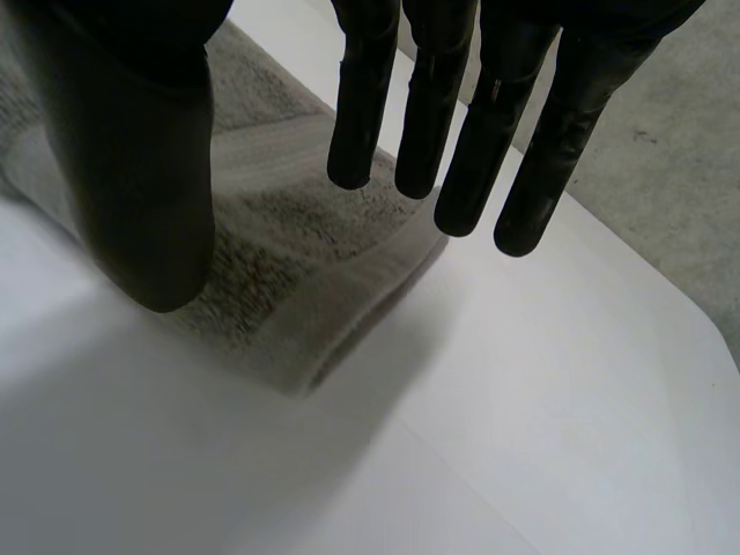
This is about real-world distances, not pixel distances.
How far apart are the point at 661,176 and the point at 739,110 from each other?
97 millimetres

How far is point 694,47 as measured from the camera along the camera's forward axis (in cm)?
50.6

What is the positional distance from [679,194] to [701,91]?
0.389ft

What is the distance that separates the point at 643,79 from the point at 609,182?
0.125 m

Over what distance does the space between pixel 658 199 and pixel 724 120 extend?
0.106 meters

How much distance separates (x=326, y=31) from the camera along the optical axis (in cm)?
51.2

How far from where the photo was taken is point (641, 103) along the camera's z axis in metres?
0.545

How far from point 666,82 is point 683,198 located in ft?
0.460

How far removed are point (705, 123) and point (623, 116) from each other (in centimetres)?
8.6

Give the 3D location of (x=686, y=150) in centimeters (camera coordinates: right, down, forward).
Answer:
(38.4, -14.7, 54.1)

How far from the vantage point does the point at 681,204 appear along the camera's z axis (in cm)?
56.2

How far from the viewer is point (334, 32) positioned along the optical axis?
1.721ft

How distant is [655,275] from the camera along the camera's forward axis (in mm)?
564

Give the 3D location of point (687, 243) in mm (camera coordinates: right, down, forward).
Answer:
(409, -39, 574)

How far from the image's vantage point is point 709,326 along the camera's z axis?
21.06 inches

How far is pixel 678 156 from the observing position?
0.547 meters

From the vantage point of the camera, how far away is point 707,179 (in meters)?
0.542

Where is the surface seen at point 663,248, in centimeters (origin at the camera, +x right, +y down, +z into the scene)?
(38.7, -3.3, 58.8)
